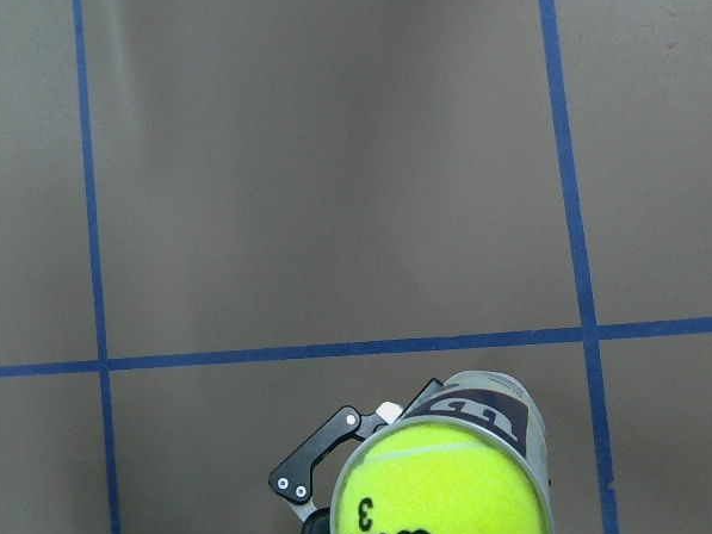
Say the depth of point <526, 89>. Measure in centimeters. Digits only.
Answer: 39.7
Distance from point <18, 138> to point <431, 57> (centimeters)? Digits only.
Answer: 39.4
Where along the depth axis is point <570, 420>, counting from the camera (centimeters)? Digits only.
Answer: 38.3
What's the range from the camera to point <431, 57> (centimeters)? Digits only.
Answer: 41.6
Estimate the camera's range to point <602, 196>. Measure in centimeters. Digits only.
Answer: 38.1
